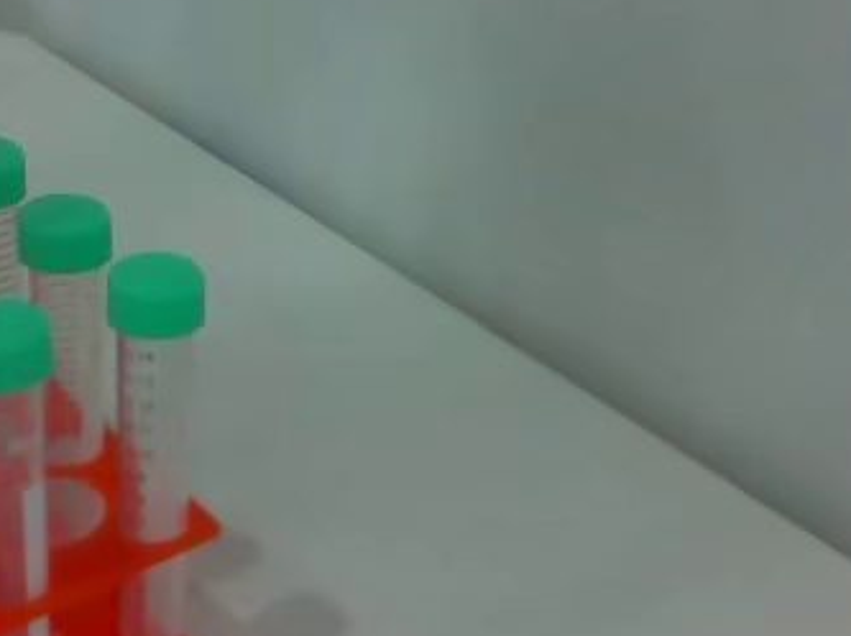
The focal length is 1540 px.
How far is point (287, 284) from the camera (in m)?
0.550
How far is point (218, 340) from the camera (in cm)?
51.3
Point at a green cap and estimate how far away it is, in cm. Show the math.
Location: (159, 287)
Endpoints: (108, 296), (203, 296)
Size in pixels = 203 - 108 = 95 px
Actual size: about 1.9 cm
Depth = focal length * actual size / size in pixels = 1540 * 1.9 / 95 = 30.8 cm
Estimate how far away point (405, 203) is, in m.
0.564
